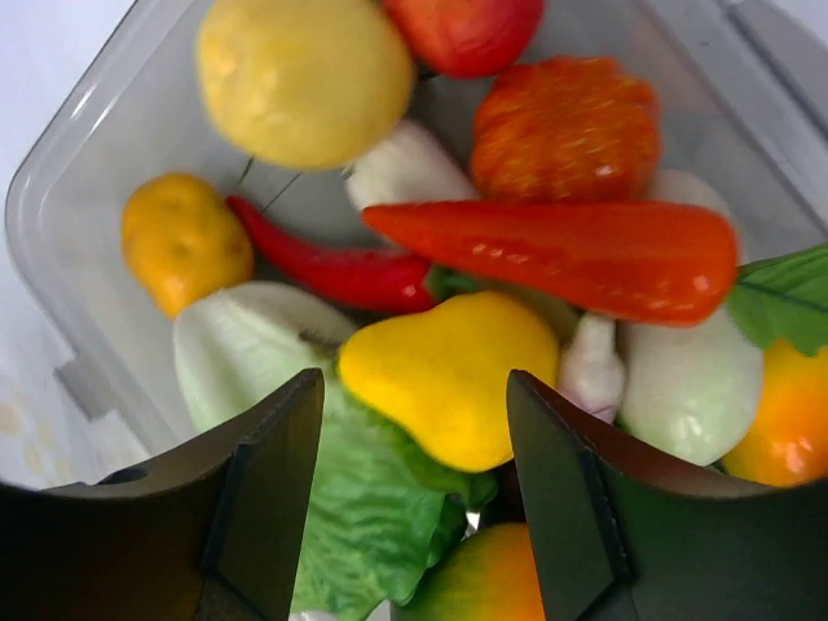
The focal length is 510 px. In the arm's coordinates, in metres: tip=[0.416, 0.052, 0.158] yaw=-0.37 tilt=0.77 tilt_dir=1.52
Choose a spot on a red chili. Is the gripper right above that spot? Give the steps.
Red chili: at (330, 264)
Spot straight below the gripper: (455, 345)
Error right in the picture ≈ -0.080 m
Error up in the picture ≈ 0.029 m
Picture right, in the arm's axes = (cos(yaw), sin(yaw)) = (cos(-0.37), sin(-0.37)) = (0.932, -0.362)
Picture up, in the arm's axes = (-sin(yaw), cos(yaw)) = (0.362, 0.932)
Move = error right * picture right + error up * picture up = -0.080 * (0.932, -0.362) + 0.029 * (0.362, 0.932) = (-0.064, 0.056) m
Target = tip + move = (0.416, 0.052) + (-0.064, 0.056) = (0.352, 0.108) m
Distance to move = sqrt((-0.064)^2 + 0.056^2) = 0.085 m
Lined up (within 0.02 m)? 0.085 >= 0.02, so no
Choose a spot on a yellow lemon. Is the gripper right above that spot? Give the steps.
Yellow lemon: at (304, 78)
Spot straight below the gripper: (455, 345)
Error right in the picture ≈ -0.047 m
Error up in the picture ≈ 0.097 m
Picture right, in the arm's axes = (cos(yaw), sin(yaw)) = (cos(-0.37), sin(-0.37)) = (0.932, -0.362)
Picture up, in the arm's axes = (-sin(yaw), cos(yaw)) = (0.362, 0.932)
Move = error right * picture right + error up * picture up = -0.047 * (0.932, -0.362) + 0.097 * (0.362, 0.932) = (-0.009, 0.107) m
Target = tip + move = (0.416, 0.052) + (-0.009, 0.107) = (0.407, 0.159) m
Distance to move = sqrt((-0.009)^2 + 0.107^2) = 0.107 m
Lined up (within 0.02 m)? 0.107 >= 0.02, so no
